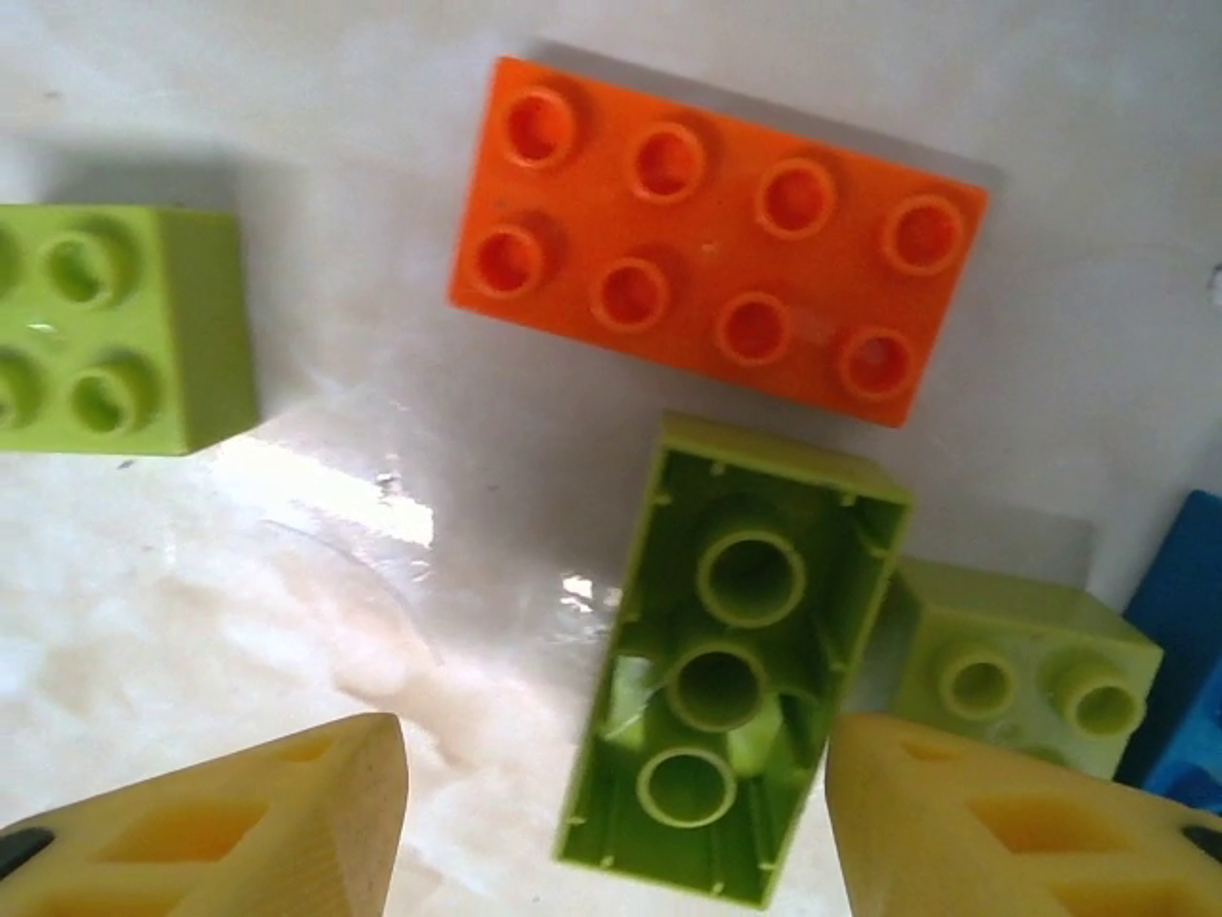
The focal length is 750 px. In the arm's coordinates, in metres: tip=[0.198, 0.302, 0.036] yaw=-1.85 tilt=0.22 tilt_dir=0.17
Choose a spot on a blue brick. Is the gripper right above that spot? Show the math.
Blue brick: at (1184, 652)
Spot straight below the gripper: (627, 673)
Offset right in the image ≈ 0.077 m
Offset up in the image ≈ 0.007 m
Image right, in the arm's axes = (cos(yaw), sin(yaw)) = (cos(-1.85), sin(-1.85)) = (-0.276, -0.961)
Image up, in the arm's axes = (-sin(yaw), cos(yaw)) = (0.961, -0.276)
Move = offset right × image right + offset up × image up = 0.077 × (-0.276, -0.961) + 0.007 × (0.961, -0.276) = (-0.015, -0.076) m
Target = tip + move = (0.198, 0.302) + (-0.015, -0.076) = (0.183, 0.226) m
Distance to move = √((-0.015)² + (-0.076)²) = 0.077 m
Lined up (within 0.02 m)? 0.077 ≥ 0.02, so no
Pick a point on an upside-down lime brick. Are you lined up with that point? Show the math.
Upside-down lime brick: at (736, 660)
Spot straight below the gripper: (627, 673)
Offset right in the image ≈ 0.015 m
Offset up in the image ≈ 0.005 m
Image right, in the arm's axes = (cos(yaw), sin(yaw)) = (cos(-1.85), sin(-1.85)) = (-0.276, -0.961)
Image up, in the arm's axes = (-sin(yaw), cos(yaw)) = (0.961, -0.276)
Move = offset right × image right + offset up × image up = 0.015 × (-0.276, -0.961) + 0.005 × (0.961, -0.276) = (0.001, -0.016) m
Target = tip + move = (0.198, 0.302) + (0.001, -0.016) = (0.199, 0.286) m
Distance to move = √(0.001² + (-0.016)²) = 0.016 m
Lined up (within 0.02 m)? 0.016 < 0.02, so yes
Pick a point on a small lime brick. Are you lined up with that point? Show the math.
Small lime brick: at (1022, 669)
Spot straight below the gripper: (627, 673)
Offset right in the image ≈ 0.052 m
Offset up in the image ≈ 0.008 m
Image right, in the arm's axes = (cos(yaw), sin(yaw)) = (cos(-1.85), sin(-1.85)) = (-0.276, -0.961)
Image up, in the arm's axes = (-sin(yaw), cos(yaw)) = (0.961, -0.276)
Move = offset right × image right + offset up × image up = 0.052 × (-0.276, -0.961) + 0.008 × (0.961, -0.276) = (-0.007, -0.052) m
Target = tip + move = (0.198, 0.302) + (-0.007, -0.052) = (0.191, 0.250) m
Distance to move = √((-0.007)² + (-0.052)²) = 0.052 m
Lined up (within 0.02 m)? 0.052 ≥ 0.02, so no
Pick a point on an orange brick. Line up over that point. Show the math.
Orange brick: at (716, 237)
Spot straight below the gripper: (627, 673)
Offset right in the image ≈ 0.011 m
Offset up in the image ≈ 0.061 m
Image right, in the arm's axes = (cos(yaw), sin(yaw)) = (cos(-1.85), sin(-1.85)) = (-0.276, -0.961)
Image up, in the arm's axes = (-sin(yaw), cos(yaw)) = (0.961, -0.276)
Move = offset right × image right + offset up × image up = 0.011 × (-0.276, -0.961) + 0.061 × (0.961, -0.276) = (0.056, -0.027) m
Target = tip + move = (0.198, 0.302) + (0.056, -0.027) = (0.254, 0.275) m
Distance to move = √(0.056² + (-0.027)²) = 0.062 m
Already lined up (within 0.02 m)? 0.062 ≥ 0.02, so no
